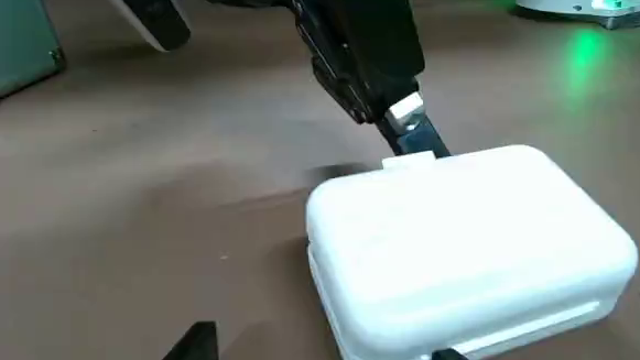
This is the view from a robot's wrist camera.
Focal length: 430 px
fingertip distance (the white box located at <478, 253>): 2.4 inches
